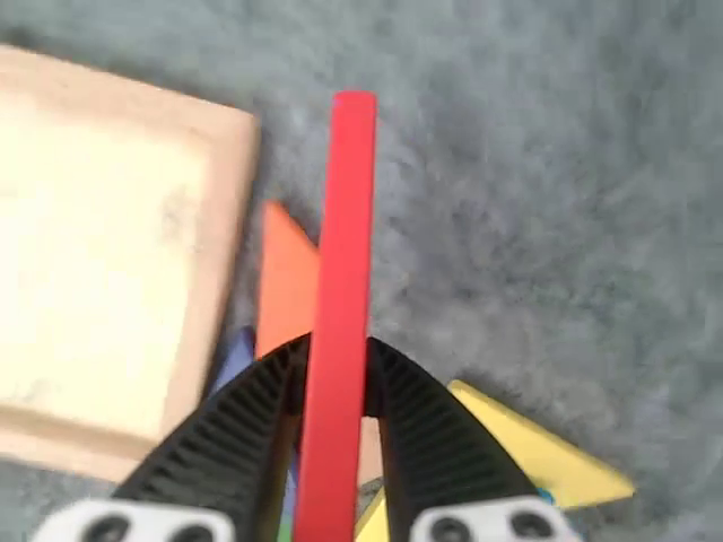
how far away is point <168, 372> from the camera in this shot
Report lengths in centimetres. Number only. 16.1
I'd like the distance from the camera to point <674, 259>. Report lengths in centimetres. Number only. 15.9
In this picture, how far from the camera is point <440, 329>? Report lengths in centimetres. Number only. 16.4
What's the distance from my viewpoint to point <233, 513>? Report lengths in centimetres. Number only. 7.6
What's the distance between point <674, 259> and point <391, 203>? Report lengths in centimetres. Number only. 8.9
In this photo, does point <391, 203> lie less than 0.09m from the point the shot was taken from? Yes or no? no
